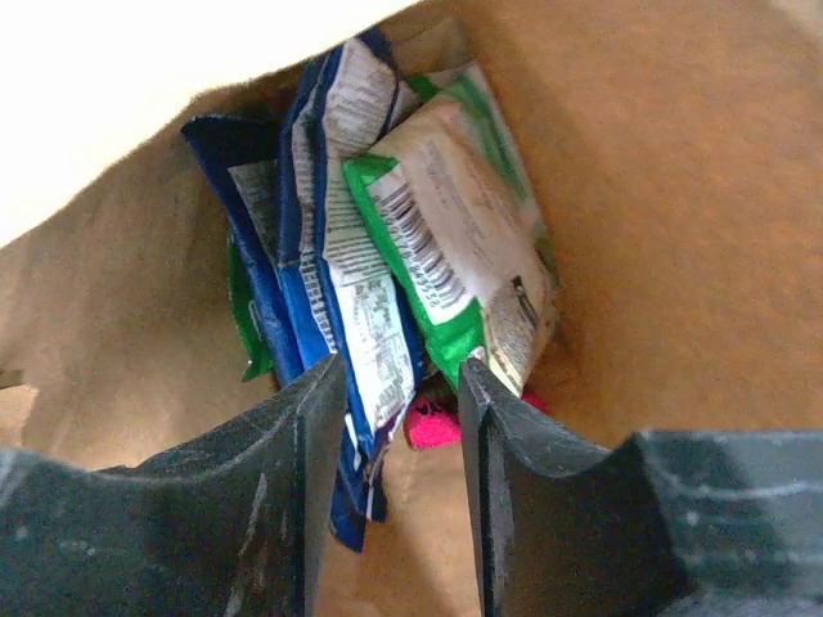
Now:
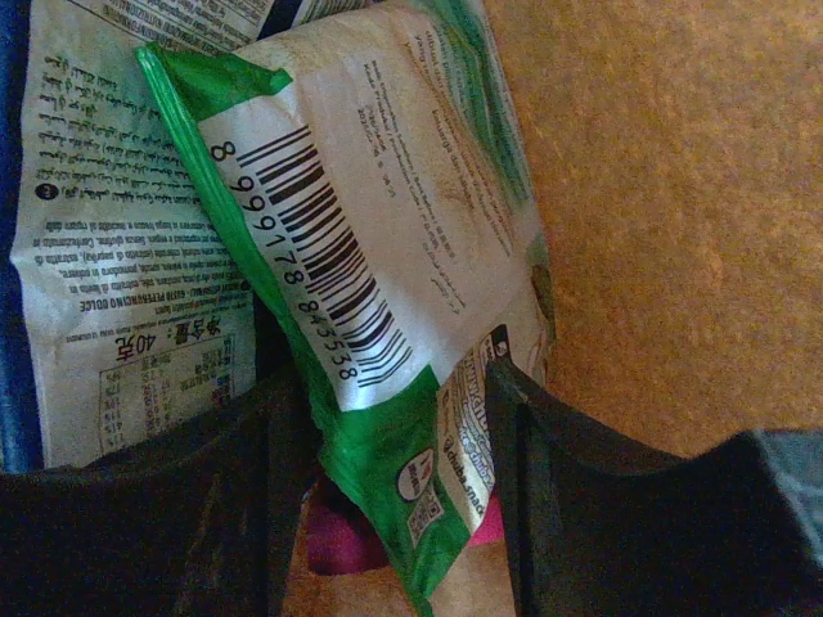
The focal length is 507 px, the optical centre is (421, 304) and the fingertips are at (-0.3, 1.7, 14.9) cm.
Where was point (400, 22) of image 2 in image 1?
[441, 113]
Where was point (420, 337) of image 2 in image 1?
[469, 282]
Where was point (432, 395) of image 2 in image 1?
[479, 313]
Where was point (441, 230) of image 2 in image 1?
[475, 223]
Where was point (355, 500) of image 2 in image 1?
[446, 376]
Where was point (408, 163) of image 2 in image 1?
[454, 189]
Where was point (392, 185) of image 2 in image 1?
[446, 203]
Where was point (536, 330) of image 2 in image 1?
[541, 279]
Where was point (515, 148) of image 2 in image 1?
[516, 166]
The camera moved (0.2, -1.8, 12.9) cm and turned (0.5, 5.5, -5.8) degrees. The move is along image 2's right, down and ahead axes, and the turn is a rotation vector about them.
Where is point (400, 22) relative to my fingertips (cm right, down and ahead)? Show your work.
Match in image 1: (441, 113)
Lens distortion: small
With the camera's turn undone = (441, 113) rotated by (-0.5, -5.5, 5.8) degrees = (411, 119)
Disparity in y = 119 - 22 = 97 px
Pixels from centre = 119 - 304 = -185 px
Depth = (focal length · move down - pixels from centre · move ahead) / disparity = (507 · (-1.8) - (-185) · 12.9) / 97 = (-912.6 - (-2386.5)) / 97 = 1473.9 / 97 = 15.2 cm
Right of the camera = (x - centre x) · depth / focal length = (400 - 421) · 15.2 / 507 = -0.6 cm
Down from the camera = (y - centre y) · depth / focal length = (22 - 304) · 15.2 / 507 = -8.5 cm
From the fingertips = (right, down, depth) - fingertips = (-0.6, -8.5, 15.2) - (-0.3, 1.7, 14.9) = (-0.3, -10.2, 0.3) cm
Is that point where the fingertips would close? no
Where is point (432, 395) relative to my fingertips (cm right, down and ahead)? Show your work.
Match in image 1: (479, 313)
Lens distortion: small
With the camera's turn undone = (479, 313) rotated by (-0.5, -5.5, 5.8) degrees = (429, 321)
Disparity in y = 321 - 395 = -74 px
Pixels from centre = 321 - 304 = 17 px
Depth = (focal length · move down - pixels from centre · move ahead) / disparity = (507 · (-1.8) - 17 · 12.9) / (-74) = (-912.6 - 219.3) / (-74) = -1131.9 / (-74) = 15.3 cm
Right of the camera = (x - centre x) · depth / focal length = (432 - 421) · 15.3 / 507 = 0.3 cm
Down from the camera = (y - centre y) · depth / focal length = (395 - 304) · 15.3 / 507 = 2.7 cm
From the fingertips = (right, down, depth) - fingertips = (0.3, 2.7, 15.3) - (-0.3, 1.7, 14.9) = (0.6, 1.0, 0.4) cm
Is that point where the fingertips would close? yes
